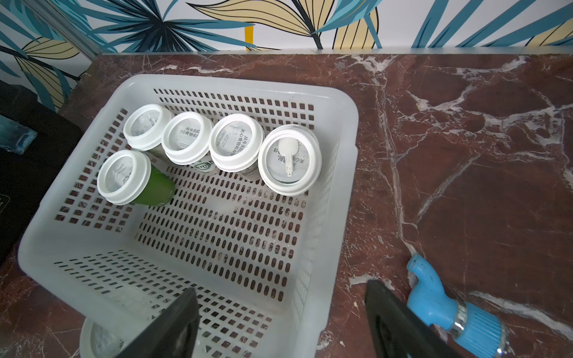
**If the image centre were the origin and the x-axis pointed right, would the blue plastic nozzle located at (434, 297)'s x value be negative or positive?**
positive

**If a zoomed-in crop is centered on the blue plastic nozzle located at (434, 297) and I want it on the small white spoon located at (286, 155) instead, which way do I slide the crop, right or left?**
left

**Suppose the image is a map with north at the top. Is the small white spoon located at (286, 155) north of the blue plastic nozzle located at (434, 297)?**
yes

